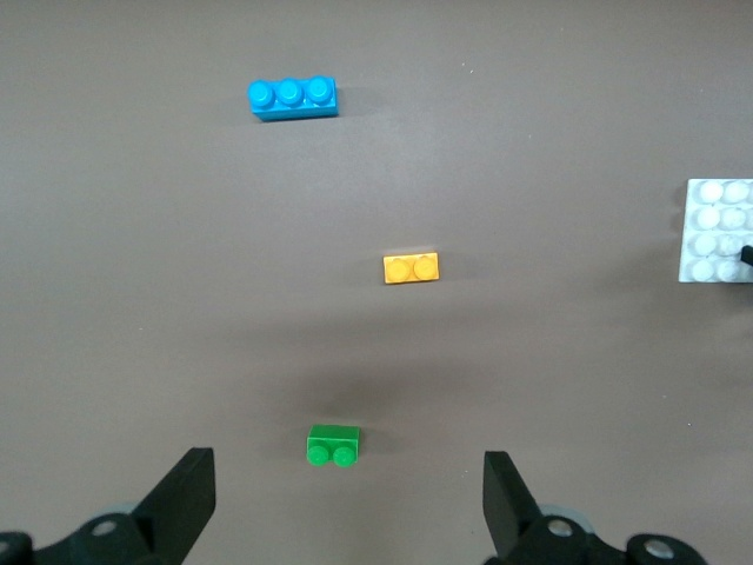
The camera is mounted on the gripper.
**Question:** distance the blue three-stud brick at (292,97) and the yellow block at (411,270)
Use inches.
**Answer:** About 9 in.

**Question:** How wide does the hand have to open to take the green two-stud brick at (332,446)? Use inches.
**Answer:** About 2 in.

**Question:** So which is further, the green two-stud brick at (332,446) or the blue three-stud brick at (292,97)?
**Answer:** The green two-stud brick.

